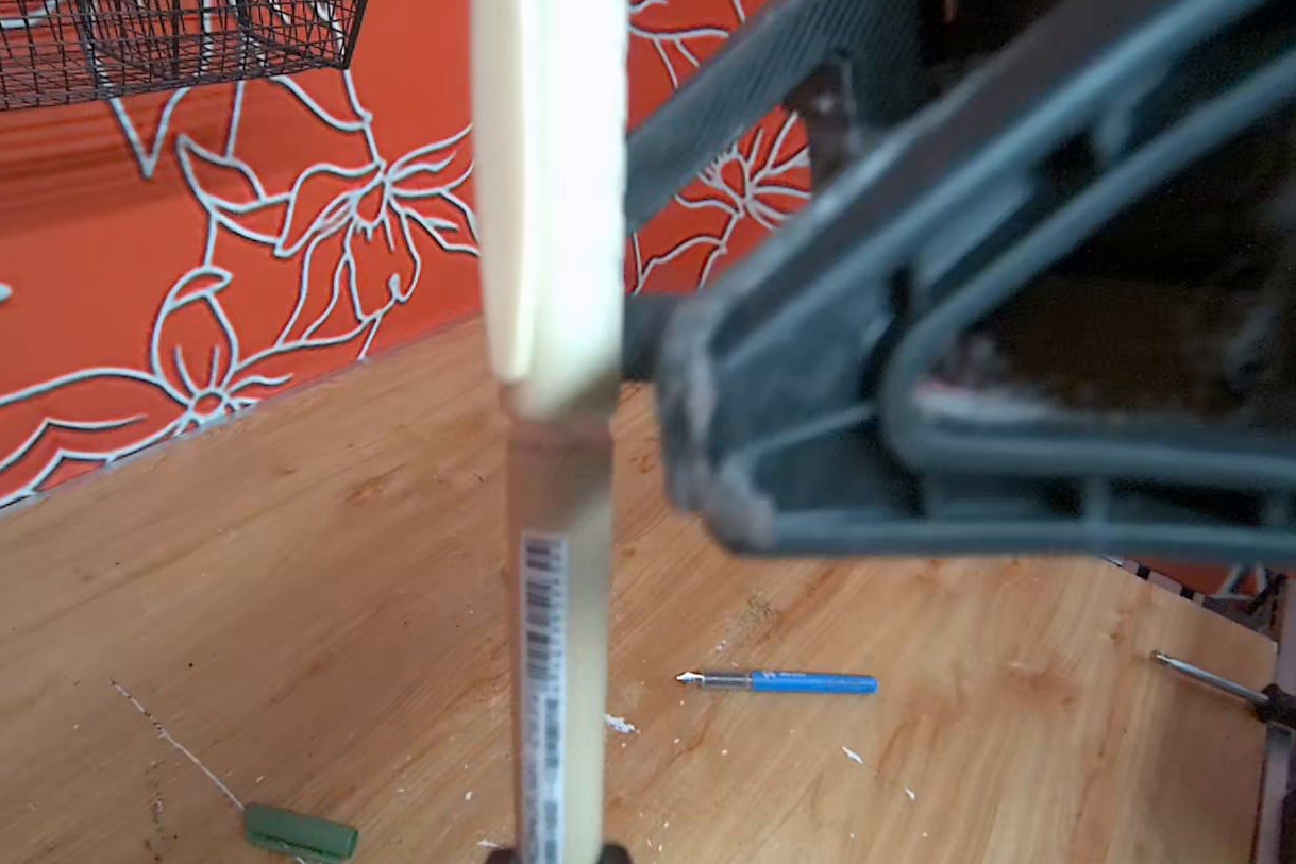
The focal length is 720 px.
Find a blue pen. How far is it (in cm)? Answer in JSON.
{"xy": [764, 679], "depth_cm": 44.1}
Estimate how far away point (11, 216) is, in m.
0.480
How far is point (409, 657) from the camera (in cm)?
44.8
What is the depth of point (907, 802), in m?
0.394
